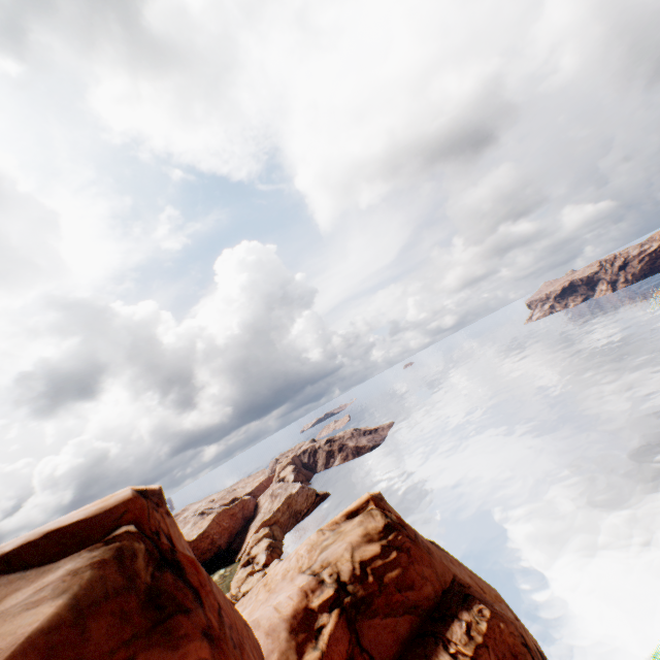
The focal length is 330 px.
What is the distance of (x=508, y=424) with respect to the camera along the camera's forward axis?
74.6 metres

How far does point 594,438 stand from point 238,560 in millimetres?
77834

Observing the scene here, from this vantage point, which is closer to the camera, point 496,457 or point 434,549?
point 434,549

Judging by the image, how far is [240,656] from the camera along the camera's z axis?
6062 millimetres

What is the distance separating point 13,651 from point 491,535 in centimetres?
5254

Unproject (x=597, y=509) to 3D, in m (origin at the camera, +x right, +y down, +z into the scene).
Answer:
(31.30, 21.05, 38.59)

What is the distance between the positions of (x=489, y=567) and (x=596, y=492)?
16.6m

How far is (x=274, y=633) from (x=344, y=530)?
759 cm

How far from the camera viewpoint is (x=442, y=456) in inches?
3041

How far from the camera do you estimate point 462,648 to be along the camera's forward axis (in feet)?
48.0

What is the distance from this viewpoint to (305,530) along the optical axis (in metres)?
78.6

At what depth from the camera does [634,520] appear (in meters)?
34.7

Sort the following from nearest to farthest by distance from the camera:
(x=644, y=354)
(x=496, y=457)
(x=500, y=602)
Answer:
(x=500, y=602), (x=496, y=457), (x=644, y=354)

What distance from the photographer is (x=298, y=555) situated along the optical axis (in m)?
20.6

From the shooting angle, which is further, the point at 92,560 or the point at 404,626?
the point at 404,626

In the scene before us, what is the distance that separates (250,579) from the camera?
62812 mm

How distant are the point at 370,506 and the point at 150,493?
17.8m

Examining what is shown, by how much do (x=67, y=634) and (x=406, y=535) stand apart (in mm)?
19427

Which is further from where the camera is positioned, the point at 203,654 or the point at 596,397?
the point at 596,397

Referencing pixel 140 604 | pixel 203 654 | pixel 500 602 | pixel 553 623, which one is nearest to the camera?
pixel 203 654

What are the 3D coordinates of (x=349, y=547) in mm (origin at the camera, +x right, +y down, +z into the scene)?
(1122, 12766, 19406)

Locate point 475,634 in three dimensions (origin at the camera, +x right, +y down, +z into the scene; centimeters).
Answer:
(667, 1393, 1509)

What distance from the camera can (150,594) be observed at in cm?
546
